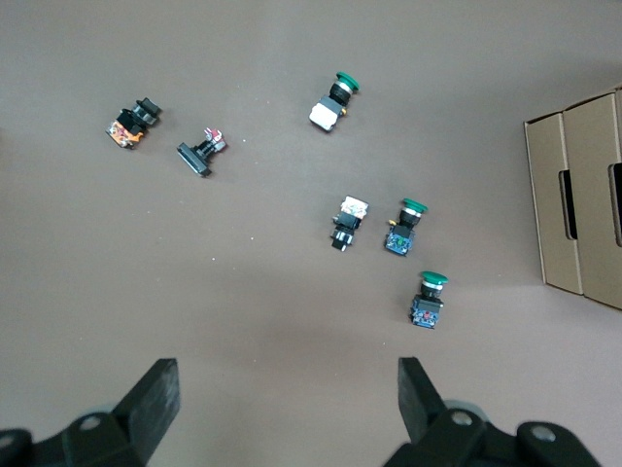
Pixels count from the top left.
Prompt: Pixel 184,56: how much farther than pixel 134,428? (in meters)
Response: 0.435 metres

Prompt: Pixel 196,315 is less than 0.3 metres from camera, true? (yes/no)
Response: no

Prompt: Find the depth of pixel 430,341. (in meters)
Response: 0.571 metres

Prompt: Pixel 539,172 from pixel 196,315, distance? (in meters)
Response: 0.543 metres

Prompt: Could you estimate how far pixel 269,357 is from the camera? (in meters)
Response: 0.584 metres

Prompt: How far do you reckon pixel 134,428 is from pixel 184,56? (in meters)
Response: 0.558 metres

